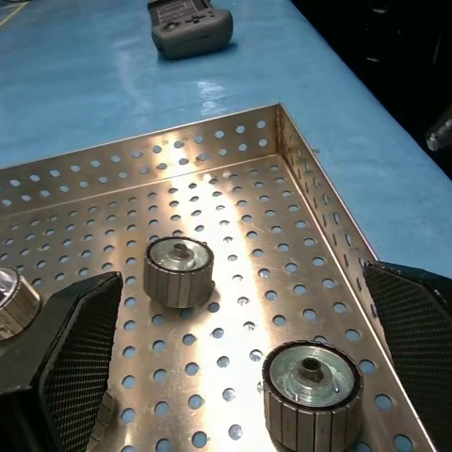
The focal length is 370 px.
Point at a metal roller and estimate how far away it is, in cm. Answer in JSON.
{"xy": [313, 381], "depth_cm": 13.3}
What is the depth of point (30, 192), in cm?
25.5
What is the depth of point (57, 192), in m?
0.26
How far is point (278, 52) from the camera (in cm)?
37.8
